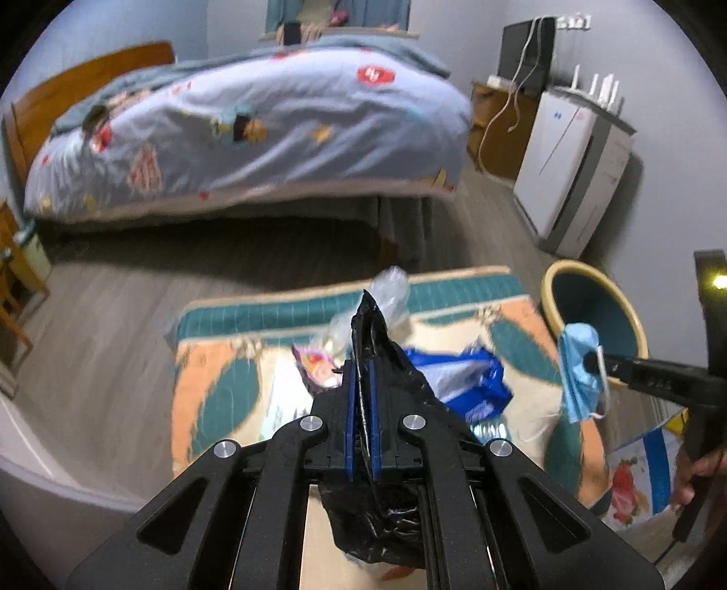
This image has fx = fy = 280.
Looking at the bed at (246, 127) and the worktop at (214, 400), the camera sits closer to the worktop.
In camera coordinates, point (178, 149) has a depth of 50.6 cm.
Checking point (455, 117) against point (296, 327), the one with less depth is point (296, 327).
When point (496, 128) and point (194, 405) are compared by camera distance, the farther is point (496, 128).
